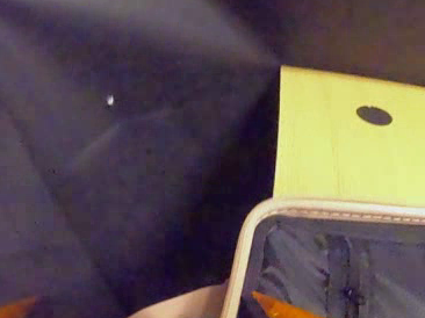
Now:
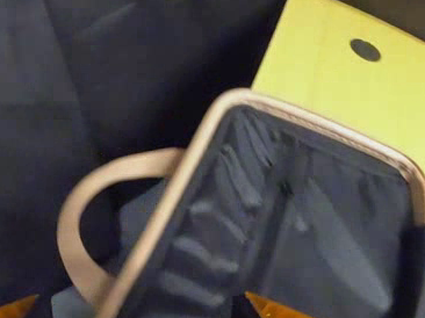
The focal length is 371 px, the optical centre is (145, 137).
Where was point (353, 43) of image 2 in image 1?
[360, 112]
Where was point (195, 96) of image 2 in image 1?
[204, 210]
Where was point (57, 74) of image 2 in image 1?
[51, 213]
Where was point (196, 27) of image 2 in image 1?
[190, 135]
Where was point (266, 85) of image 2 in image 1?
[290, 187]
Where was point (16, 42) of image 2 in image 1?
out of view
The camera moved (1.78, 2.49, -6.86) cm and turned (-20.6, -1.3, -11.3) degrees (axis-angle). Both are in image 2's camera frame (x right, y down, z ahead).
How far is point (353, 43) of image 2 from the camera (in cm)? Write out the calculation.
Same point in image 1: (360, 112)
Lens distortion: too large to triangulate
Depth by eye ≈ 51.8 cm
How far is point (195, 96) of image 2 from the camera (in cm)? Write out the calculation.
Same point in image 1: (204, 210)
Lens distortion: too large to triangulate
Depth by eye ≈ 84.9 cm
